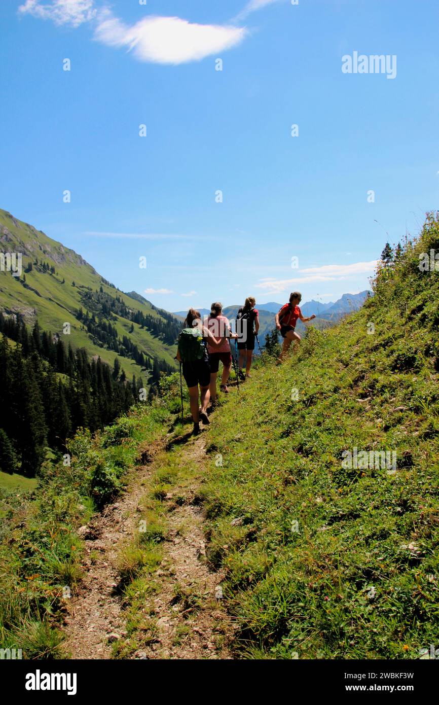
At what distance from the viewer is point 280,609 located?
3674mm

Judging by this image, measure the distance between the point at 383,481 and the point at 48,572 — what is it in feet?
16.2

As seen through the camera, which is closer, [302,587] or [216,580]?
[302,587]

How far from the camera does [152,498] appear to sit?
7.19 metres

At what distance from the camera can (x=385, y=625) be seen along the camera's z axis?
3076 mm

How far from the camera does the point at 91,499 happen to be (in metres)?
7.52

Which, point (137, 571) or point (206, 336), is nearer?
point (137, 571)

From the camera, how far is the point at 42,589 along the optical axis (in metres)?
4.86

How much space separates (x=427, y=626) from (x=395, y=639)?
0.95 feet

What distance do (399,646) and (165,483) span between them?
18.1 feet

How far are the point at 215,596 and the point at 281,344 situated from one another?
45.6 ft

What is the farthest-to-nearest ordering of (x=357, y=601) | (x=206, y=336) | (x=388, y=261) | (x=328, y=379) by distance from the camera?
1. (x=388, y=261)
2. (x=206, y=336)
3. (x=328, y=379)
4. (x=357, y=601)

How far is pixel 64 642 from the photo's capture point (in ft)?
13.7

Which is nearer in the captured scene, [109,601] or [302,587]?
[302,587]

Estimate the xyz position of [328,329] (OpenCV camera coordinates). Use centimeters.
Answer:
(400, -83, 1315)

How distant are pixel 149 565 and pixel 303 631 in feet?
8.63

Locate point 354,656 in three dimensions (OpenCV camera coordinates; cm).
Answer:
(114, 256, 302)

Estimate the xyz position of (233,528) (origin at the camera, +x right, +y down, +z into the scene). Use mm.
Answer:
(212, 2579, 5254)

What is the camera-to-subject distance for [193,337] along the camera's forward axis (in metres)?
9.43

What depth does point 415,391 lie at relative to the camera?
5863 mm

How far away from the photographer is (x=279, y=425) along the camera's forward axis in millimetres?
7852

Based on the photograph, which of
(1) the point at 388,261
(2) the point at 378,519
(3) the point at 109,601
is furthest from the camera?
(1) the point at 388,261
